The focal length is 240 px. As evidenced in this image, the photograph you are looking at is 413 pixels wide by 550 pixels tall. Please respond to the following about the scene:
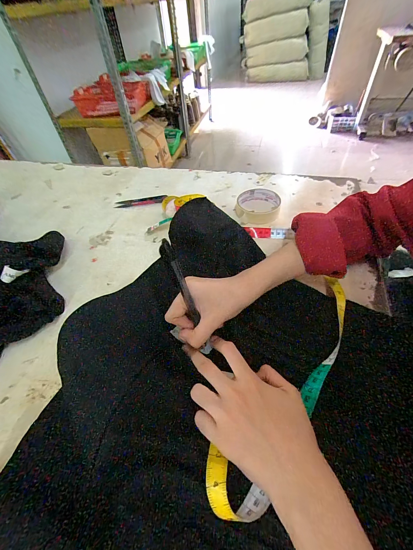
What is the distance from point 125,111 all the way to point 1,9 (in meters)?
0.628

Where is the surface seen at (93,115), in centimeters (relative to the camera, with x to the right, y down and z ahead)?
(-62.3, -87.9, 130.6)

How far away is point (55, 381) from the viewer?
28.2 centimetres

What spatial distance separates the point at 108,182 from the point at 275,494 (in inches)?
25.38

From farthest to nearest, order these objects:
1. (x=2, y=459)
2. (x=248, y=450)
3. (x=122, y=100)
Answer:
(x=122, y=100) > (x=2, y=459) > (x=248, y=450)

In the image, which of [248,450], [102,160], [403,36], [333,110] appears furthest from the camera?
[333,110]

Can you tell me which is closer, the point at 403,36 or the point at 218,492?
the point at 218,492

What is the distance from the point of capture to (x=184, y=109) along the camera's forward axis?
223.7cm

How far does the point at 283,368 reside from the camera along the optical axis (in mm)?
272

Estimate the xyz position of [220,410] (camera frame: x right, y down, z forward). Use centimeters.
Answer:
(1.4, 12.7, 22.2)

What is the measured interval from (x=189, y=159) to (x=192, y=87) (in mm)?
634

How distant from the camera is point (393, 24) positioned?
5.631 feet

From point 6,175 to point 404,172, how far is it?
2446 millimetres

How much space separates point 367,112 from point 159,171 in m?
2.512

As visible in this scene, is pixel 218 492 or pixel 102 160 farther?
pixel 102 160

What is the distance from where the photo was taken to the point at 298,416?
8.34 inches

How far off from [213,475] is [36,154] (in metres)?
2.253

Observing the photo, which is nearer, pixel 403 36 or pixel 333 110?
pixel 403 36

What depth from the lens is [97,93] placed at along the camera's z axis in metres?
1.284

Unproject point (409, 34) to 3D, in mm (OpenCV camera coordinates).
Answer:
(1442, -1712, 1682)

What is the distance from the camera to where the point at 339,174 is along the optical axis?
2072 mm

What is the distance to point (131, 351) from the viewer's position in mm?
319

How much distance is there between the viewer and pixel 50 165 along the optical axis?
0.673 metres
